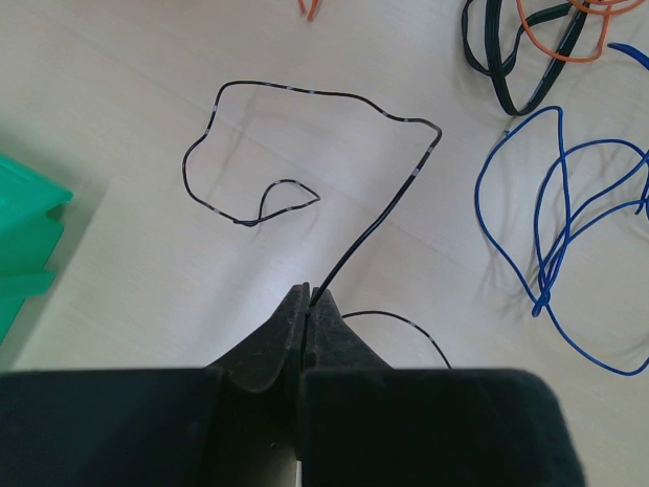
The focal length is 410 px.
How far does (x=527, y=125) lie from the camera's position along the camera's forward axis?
0.225 metres

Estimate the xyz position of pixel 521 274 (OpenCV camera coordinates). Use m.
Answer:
(0.110, 0.018, 0.226)

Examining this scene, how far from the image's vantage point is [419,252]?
0.750 feet

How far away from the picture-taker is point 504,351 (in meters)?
0.227

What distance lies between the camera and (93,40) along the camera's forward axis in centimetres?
23.5

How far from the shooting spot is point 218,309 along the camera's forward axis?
235 millimetres

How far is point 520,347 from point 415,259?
7.7cm

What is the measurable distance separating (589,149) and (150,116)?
24.7cm

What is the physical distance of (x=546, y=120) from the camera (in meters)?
0.224

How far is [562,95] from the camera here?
22.4 centimetres

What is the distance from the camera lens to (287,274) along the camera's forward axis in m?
0.232

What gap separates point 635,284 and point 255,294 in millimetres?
212

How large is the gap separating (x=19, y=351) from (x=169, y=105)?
17.0cm

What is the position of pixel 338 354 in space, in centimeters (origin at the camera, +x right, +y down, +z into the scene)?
(0.3, 2.3, 8.3)

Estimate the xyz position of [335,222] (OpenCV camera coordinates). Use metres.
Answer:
(0.006, -0.012, 0.231)

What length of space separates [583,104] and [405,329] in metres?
0.158

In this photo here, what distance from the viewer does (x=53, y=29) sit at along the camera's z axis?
23.6 centimetres

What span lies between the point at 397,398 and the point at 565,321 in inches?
9.26
